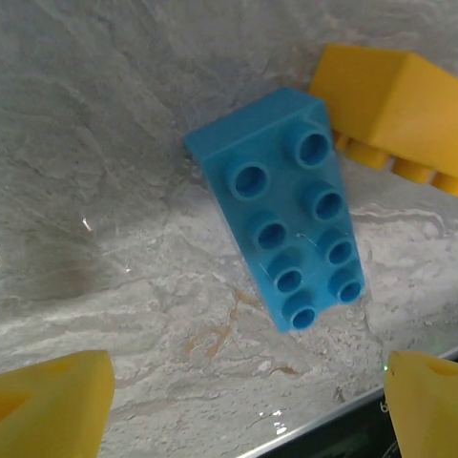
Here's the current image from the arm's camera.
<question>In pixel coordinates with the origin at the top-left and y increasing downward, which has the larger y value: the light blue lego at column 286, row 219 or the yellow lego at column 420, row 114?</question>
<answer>The light blue lego</answer>
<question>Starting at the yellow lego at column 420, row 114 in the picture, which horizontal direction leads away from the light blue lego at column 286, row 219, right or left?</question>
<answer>Right</answer>
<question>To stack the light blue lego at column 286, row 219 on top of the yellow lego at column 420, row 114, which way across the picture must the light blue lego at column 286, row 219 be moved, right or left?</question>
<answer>Right</answer>
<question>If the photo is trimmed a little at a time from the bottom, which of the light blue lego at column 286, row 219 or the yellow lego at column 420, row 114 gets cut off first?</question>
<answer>The light blue lego</answer>
